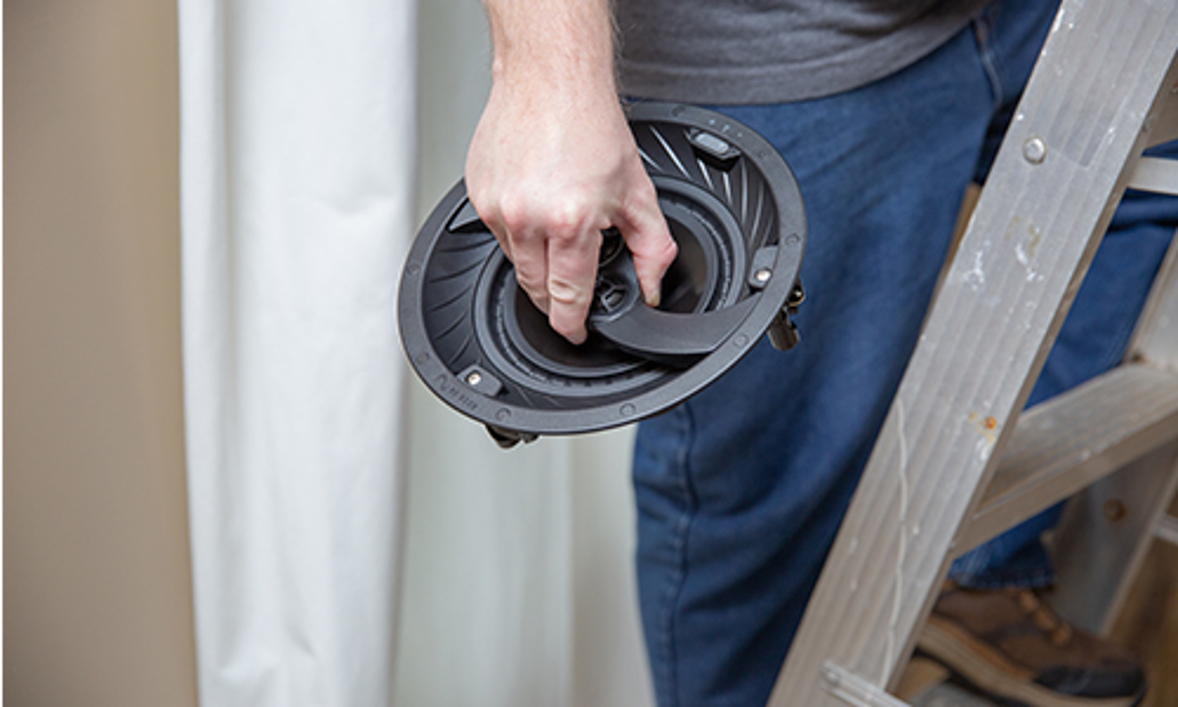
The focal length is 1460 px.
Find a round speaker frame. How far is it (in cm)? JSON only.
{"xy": [677, 385], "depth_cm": 74.6}
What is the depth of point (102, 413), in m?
0.949
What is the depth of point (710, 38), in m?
1.010
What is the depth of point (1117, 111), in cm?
81.2
